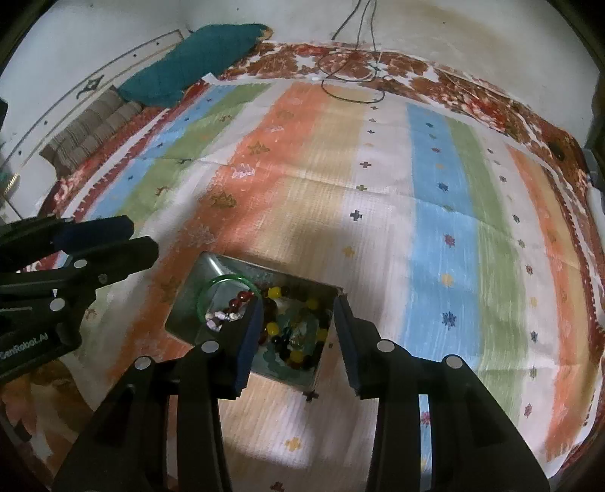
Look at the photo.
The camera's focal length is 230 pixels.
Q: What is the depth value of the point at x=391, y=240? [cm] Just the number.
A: 28.4
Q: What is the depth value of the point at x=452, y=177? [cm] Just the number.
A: 34.9
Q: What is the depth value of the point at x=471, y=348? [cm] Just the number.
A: 20.5
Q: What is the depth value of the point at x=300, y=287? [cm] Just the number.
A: 21.3
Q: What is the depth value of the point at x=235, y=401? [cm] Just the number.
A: 19.0
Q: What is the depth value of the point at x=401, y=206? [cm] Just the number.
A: 31.1
